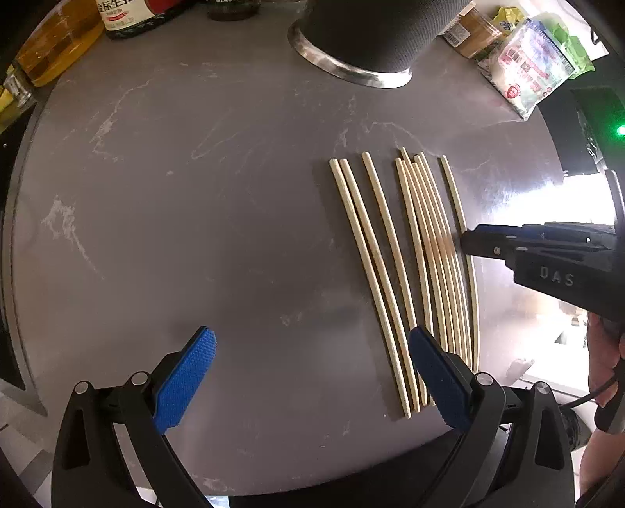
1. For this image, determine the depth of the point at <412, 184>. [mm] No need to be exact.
About 152 millimeters
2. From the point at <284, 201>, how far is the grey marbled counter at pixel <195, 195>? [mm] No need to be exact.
About 52 millimeters
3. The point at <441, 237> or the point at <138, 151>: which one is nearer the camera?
The point at <138, 151>
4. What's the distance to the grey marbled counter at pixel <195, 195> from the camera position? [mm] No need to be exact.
About 120 millimeters
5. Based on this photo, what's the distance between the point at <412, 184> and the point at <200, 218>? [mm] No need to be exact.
About 137 millimeters
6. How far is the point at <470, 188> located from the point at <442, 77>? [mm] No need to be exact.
About 137 millimeters
